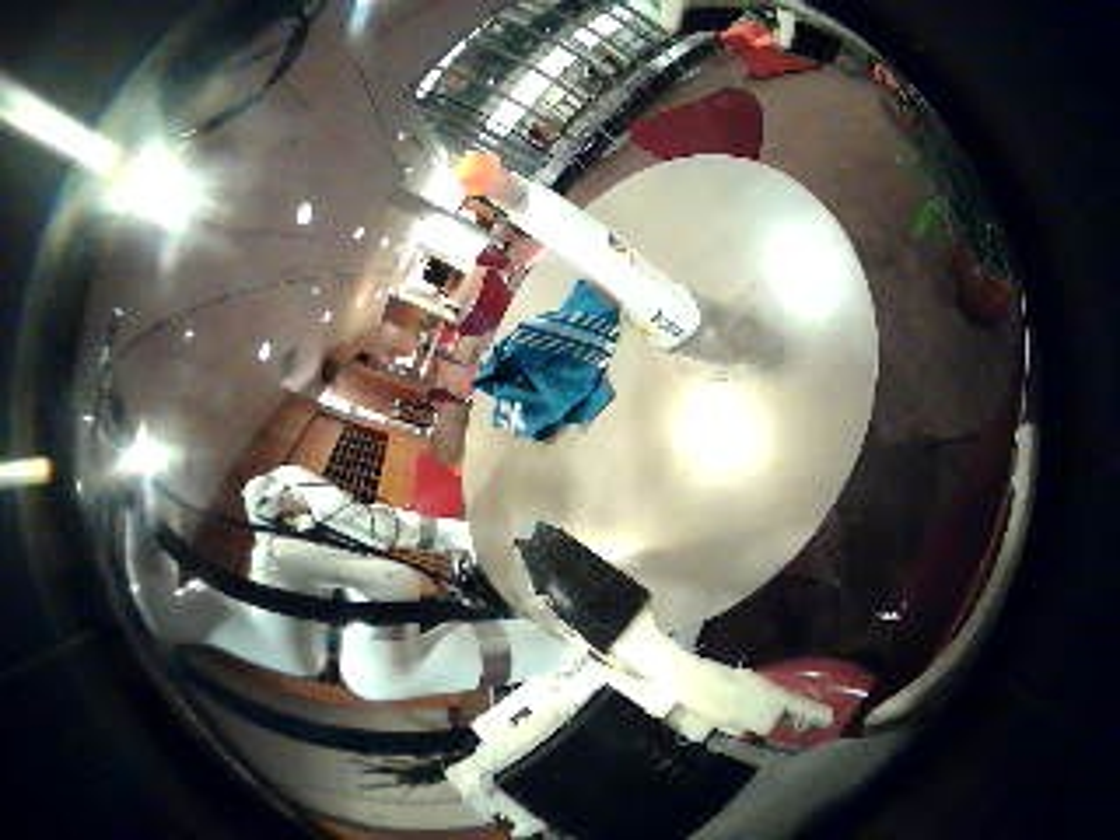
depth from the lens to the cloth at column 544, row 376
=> Approx. 41.3 centimetres.
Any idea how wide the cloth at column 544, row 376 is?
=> Approx. 17.1 centimetres.
